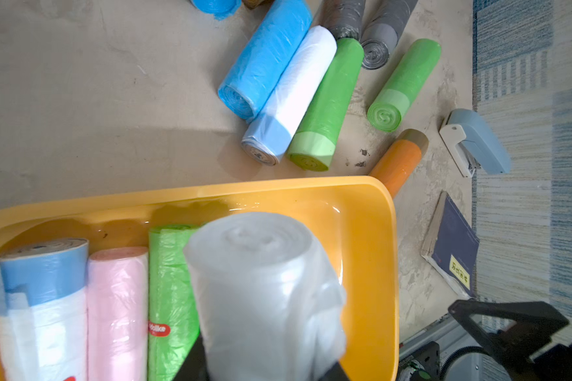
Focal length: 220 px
Suppose the image were accidentally flipped left-to-right. On which side of centre would the green rolls @ column 167, row 307 then be, right or left?
A. left
B. right
Answer:
B
After exchanging the two side halves of this picture, would the right half contain the white boxed roll @ column 43, row 323?
A. yes
B. no
Answer:
A
If a laser pointer's dot moved from the white boxed roll @ column 43, row 323 to the green rolls @ column 167, row 307 on a screen displaying this picture, would it travel right or left?
A. right
B. left
Answer:
A
